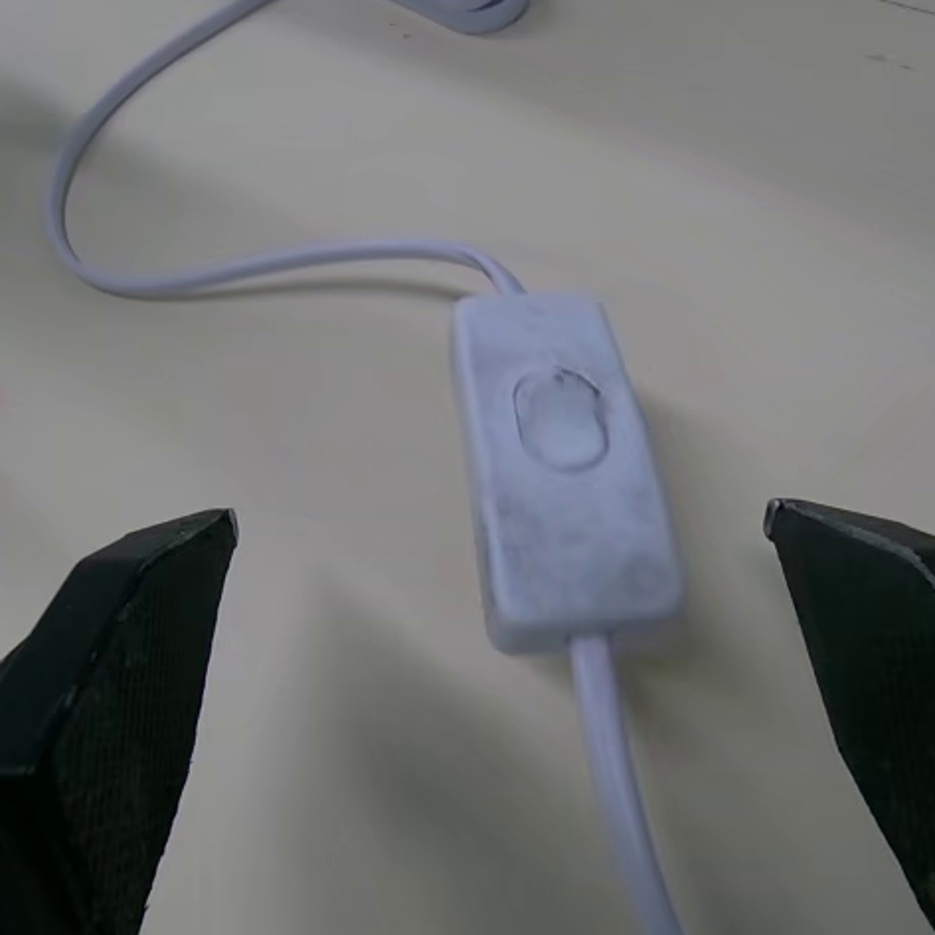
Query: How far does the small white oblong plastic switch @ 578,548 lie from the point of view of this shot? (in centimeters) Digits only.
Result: 10.1
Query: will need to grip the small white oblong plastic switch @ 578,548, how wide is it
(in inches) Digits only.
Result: 1.0
